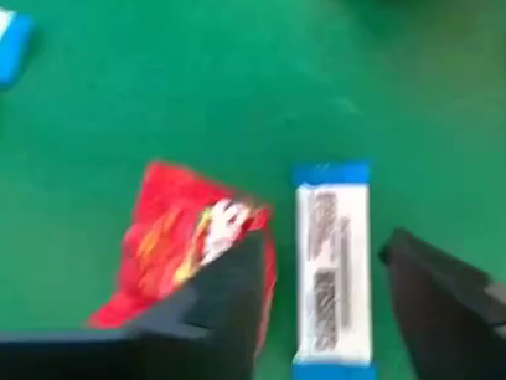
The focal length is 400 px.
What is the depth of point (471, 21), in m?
0.187
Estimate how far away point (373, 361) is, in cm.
16.6
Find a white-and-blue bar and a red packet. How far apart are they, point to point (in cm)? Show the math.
White-and-blue bar: at (331, 221), depth ≈ 17.2 cm
Red packet: at (180, 245), depth ≈ 16.4 cm
Offset in the image plane ≈ 6.3 cm
Depth offset = 17.2 - 16.4 = 0.8 cm
Total distance = √(offset in the image plane² + depth offset²) = √(6.3² + 0.8²) = 6.4 cm
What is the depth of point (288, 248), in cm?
17.5
